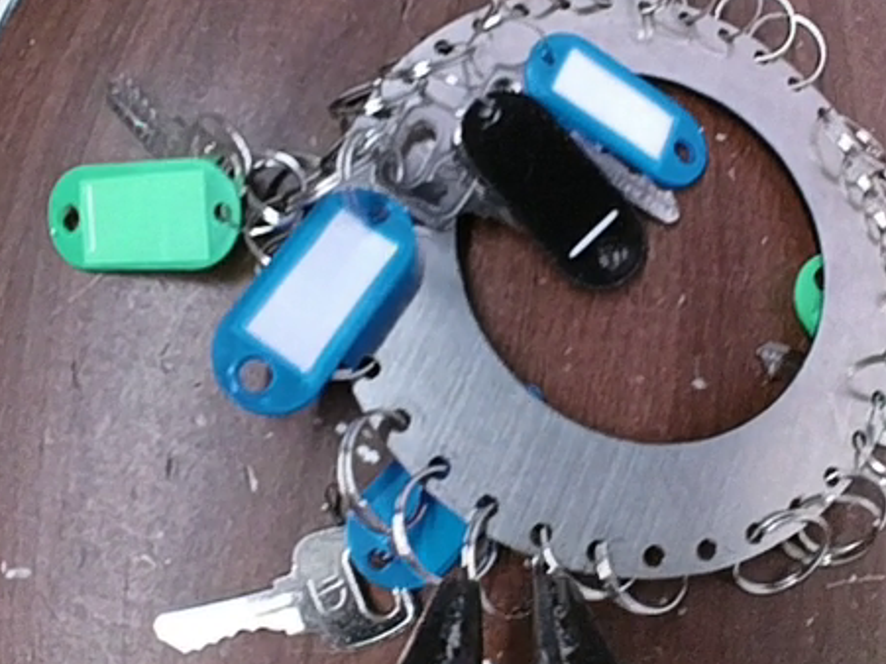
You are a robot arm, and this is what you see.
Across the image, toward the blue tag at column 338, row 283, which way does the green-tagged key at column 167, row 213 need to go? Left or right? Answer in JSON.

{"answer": "right"}

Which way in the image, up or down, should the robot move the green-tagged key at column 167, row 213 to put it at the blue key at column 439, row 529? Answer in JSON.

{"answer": "down"}

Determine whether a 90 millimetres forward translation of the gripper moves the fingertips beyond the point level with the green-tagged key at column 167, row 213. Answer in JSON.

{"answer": true}

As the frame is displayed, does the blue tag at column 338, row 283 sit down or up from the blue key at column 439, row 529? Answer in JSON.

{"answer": "up"}

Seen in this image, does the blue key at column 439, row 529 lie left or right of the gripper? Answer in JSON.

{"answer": "left"}

